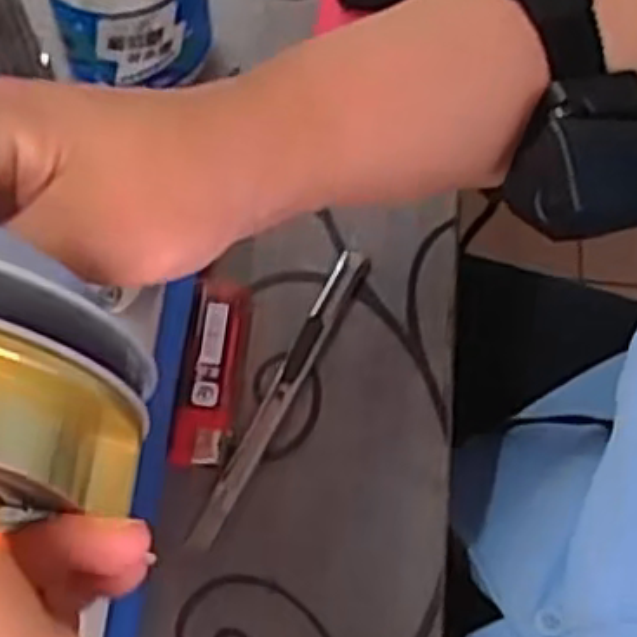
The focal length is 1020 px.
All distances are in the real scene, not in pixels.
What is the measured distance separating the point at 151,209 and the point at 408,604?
0.623 ft

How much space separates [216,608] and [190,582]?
1.4 centimetres

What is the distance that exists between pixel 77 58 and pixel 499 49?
0.617 feet

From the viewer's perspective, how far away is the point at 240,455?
0.398 m

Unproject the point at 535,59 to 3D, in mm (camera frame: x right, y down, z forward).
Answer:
(68, -81, 334)

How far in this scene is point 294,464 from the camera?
1.307ft

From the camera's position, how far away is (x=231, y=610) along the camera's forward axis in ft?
1.238

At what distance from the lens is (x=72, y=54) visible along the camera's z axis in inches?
17.02

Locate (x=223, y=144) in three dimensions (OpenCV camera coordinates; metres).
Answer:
(-0.027, -0.048, 0.289)

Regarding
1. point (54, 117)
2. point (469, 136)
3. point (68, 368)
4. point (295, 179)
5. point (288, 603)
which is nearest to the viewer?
point (68, 368)

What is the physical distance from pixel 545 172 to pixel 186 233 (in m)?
0.116

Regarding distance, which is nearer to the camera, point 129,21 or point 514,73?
point 514,73

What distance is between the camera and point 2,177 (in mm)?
270

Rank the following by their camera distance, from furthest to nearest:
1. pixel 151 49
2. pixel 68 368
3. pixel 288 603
1. pixel 151 49
2. pixel 288 603
3. pixel 68 368

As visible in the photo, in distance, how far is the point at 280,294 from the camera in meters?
0.431

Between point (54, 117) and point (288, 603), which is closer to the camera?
point (54, 117)

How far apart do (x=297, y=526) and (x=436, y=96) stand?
0.167 metres

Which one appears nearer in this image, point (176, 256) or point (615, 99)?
point (176, 256)

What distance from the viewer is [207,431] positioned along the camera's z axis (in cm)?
39.5

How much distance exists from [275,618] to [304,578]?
19mm

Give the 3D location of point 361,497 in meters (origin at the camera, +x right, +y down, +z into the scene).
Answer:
(0.017, 0.070, 0.395)

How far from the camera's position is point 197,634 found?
1.225 ft

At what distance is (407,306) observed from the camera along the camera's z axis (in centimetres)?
43.5
